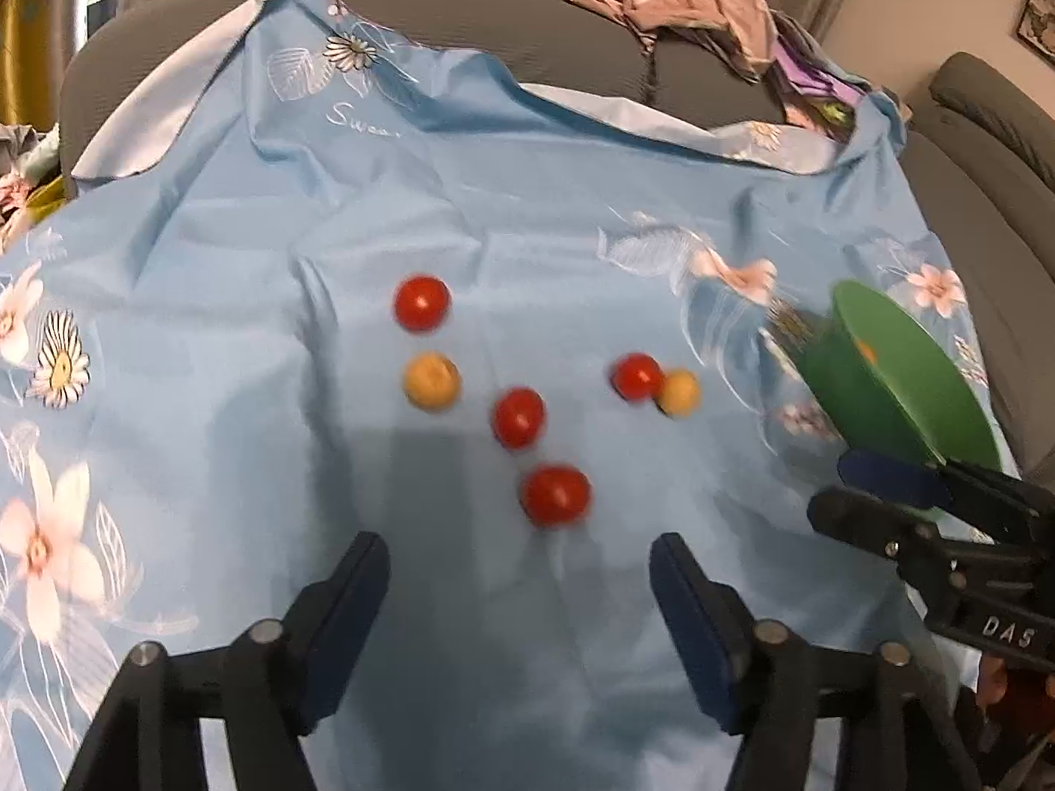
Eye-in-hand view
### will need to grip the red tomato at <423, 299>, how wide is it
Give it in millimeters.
The red tomato at <423, 299>: about 29 mm.

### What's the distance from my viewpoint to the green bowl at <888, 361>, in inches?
Roughly 12.6 in from the viewpoint.

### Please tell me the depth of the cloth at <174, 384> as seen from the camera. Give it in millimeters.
The camera is 174 mm from the cloth at <174, 384>.

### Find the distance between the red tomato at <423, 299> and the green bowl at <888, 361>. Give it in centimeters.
Estimated: 39.7 cm.

